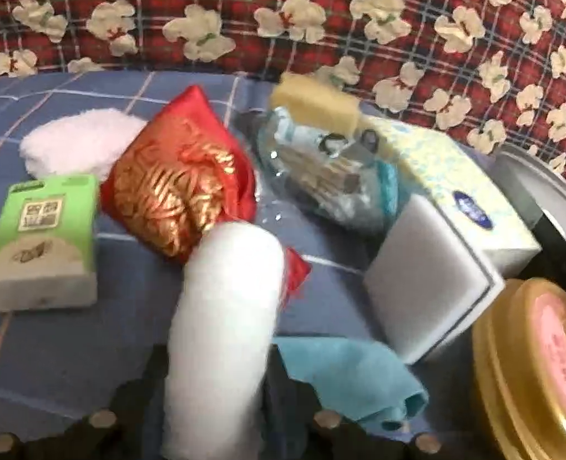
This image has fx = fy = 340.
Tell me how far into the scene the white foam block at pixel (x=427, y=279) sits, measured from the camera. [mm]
135 millimetres from the camera.
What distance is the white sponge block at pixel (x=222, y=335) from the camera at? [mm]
Looks like 95 millimetres.
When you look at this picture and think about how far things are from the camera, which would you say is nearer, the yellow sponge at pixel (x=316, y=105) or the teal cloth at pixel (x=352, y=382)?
The teal cloth sits closer.
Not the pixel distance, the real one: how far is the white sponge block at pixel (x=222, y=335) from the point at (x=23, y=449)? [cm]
roughly 6.5 centimetres
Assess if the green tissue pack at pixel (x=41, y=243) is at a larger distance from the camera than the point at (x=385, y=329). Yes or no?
No
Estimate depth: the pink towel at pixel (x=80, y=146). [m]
Close to 0.159 metres.
